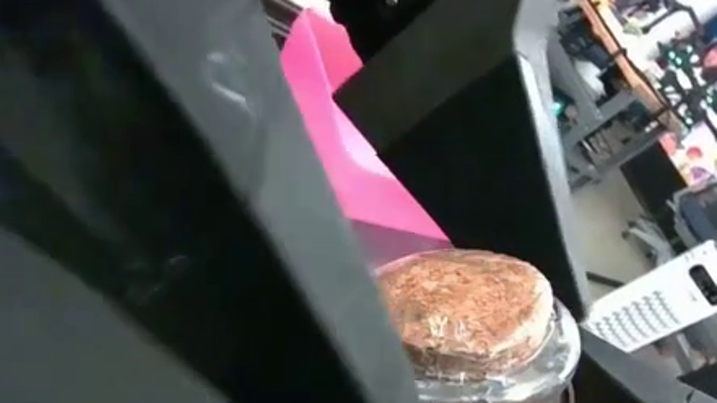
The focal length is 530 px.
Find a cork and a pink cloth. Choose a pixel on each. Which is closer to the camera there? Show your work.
Cork: pixel (467, 298), depth: about 8.5 cm
Pink cloth: pixel (308, 54), depth: about 44.5 cm
Compare the depths: 8.5 < 44.5
Closer: cork
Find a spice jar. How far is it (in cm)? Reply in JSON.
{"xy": [485, 324], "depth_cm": 8.0}
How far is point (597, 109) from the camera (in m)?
3.248
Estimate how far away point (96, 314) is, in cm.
27.4
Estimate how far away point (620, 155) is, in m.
3.665
